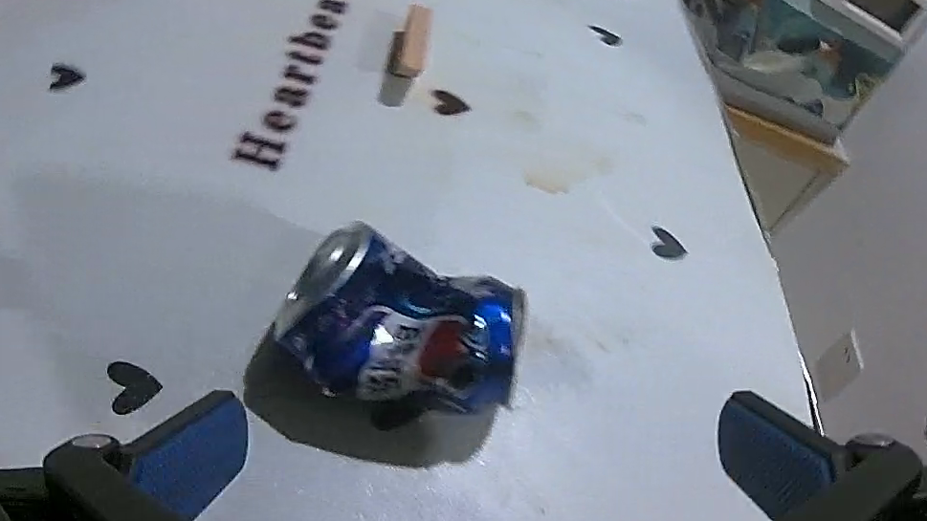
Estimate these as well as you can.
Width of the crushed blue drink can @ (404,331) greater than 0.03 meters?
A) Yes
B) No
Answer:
A
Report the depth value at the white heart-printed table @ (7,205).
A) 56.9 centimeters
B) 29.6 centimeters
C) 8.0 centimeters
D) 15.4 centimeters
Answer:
B
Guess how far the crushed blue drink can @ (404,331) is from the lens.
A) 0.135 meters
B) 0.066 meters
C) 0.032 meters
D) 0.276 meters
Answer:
D
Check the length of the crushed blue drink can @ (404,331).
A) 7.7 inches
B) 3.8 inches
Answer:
B
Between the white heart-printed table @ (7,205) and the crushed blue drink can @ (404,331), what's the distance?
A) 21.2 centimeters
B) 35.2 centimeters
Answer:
A
